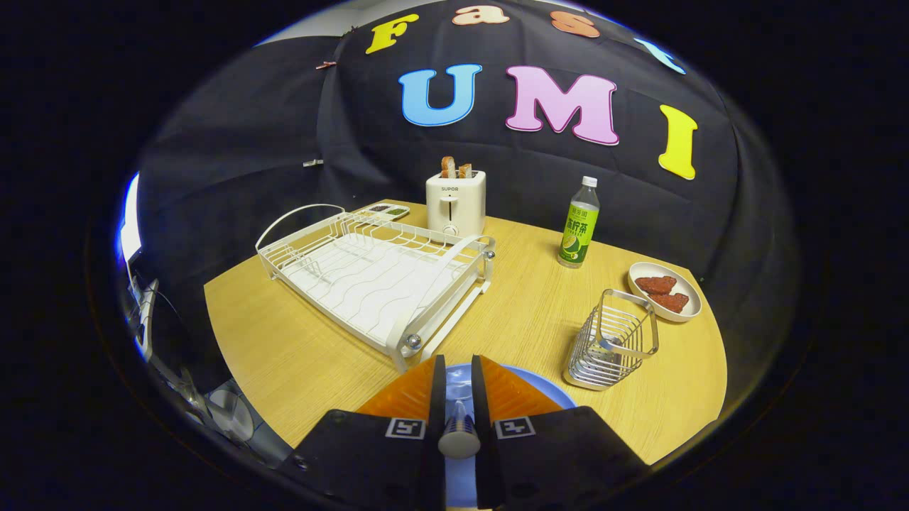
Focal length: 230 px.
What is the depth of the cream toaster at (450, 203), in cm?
48.8
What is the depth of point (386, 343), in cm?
19.2
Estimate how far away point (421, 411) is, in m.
0.080
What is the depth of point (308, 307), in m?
0.341
